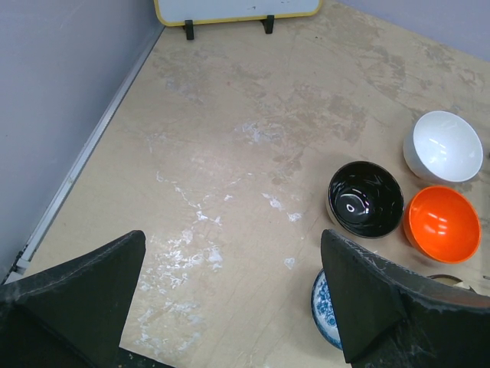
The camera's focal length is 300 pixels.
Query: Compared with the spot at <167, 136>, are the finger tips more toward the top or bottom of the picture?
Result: Bottom.
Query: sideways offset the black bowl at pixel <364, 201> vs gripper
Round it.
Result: Right: 19 centimetres.
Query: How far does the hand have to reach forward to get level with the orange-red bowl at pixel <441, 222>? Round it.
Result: 18 centimetres.
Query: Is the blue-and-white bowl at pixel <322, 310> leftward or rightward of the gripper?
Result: Right.
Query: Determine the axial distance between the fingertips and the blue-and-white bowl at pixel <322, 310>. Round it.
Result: 7 centimetres.
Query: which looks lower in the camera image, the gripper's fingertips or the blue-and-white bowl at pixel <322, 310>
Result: The blue-and-white bowl at pixel <322, 310>.
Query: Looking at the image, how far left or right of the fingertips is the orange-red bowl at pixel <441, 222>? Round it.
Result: Right: 31 centimetres.
